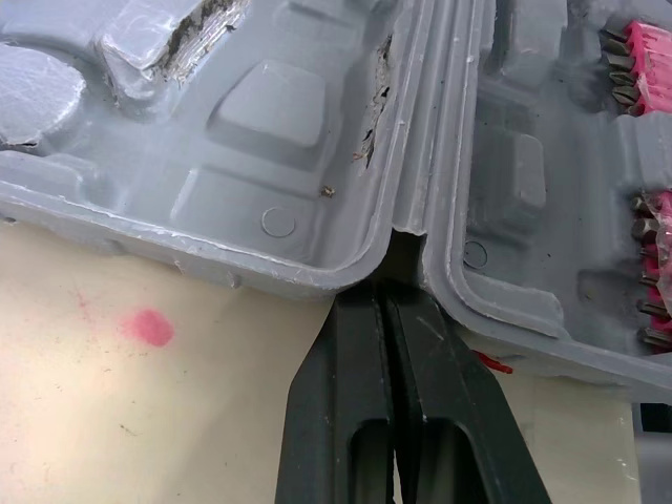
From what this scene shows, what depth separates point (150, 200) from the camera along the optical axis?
9.4cm

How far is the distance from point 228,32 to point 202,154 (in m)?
0.041

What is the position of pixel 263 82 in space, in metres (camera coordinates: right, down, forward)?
(-0.021, -0.046, 0.109)

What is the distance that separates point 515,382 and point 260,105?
9.5cm

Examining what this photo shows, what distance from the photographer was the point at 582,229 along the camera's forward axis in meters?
0.114

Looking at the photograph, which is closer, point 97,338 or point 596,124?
point 97,338

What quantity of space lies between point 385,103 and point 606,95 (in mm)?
85

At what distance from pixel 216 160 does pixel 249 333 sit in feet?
0.144

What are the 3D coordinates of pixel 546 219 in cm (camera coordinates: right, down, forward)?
(5.7, -1.0, 11.3)

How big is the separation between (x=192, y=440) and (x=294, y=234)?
5.0cm

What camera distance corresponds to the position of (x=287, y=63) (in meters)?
0.116

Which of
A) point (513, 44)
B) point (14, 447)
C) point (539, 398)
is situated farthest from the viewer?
point (513, 44)

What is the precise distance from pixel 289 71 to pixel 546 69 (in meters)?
0.079

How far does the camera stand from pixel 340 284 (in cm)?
7.7

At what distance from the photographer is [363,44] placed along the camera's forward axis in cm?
12.6

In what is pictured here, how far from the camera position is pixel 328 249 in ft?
0.317

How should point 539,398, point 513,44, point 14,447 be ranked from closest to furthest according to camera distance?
point 14,447, point 539,398, point 513,44

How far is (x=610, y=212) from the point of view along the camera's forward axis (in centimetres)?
11.4

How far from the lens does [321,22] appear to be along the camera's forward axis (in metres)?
0.125

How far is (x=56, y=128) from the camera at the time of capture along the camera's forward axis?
86 mm

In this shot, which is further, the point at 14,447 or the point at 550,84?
the point at 550,84

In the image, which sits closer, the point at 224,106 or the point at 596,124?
the point at 224,106

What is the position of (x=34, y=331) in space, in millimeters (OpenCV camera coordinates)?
(-66, 16, 87)
